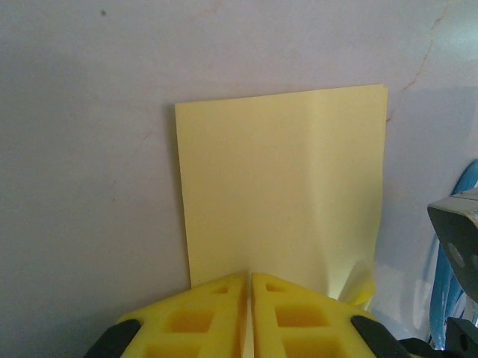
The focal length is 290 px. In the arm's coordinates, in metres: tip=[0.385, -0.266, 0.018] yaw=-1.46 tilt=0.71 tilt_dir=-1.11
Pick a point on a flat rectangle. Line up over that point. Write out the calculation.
Flat rectangle: at (284, 186)
Where the gripper would land: (243, 287)
Offset right in the image ≈ 0.016 m
Offset up in the image ≈ 0.030 m
Image right, in the arm's axes = (cos(yaw), sin(yaw)) = (cos(-1.46), sin(-1.46)) = (0.111, -0.994)
Image up, in the arm's axes = (-sin(yaw), cos(yaw)) = (0.994, 0.111)
Move = offset right × image right + offset up × image up = 0.016 × (0.111, -0.994) + 0.030 × (0.994, 0.111) = (0.032, -0.013) m
Goal = tip + move = (0.385, -0.266) + (0.032, -0.013) = (0.417, -0.279) m
Length of the move = √(0.032² + (-0.013)²) = 0.035 m
Lined up to begin with (within 0.02 m)? 0.035 ≥ 0.02, so no
